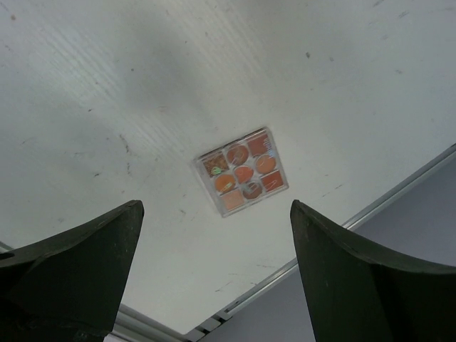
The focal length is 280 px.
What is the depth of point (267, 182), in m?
0.261
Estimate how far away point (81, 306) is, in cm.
8.7
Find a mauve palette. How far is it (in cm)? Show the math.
Pixel: (241, 172)
Opposite edges: (207, 188), (278, 156)
Size in pixels = √((278 - 207)² + (188 - 156)²) = 78 px
True size ≈ 7.1 cm
Depth = focal length · true size / size in pixels = 280 · 7.1 / 78 = 25.5 cm
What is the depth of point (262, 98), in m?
0.224
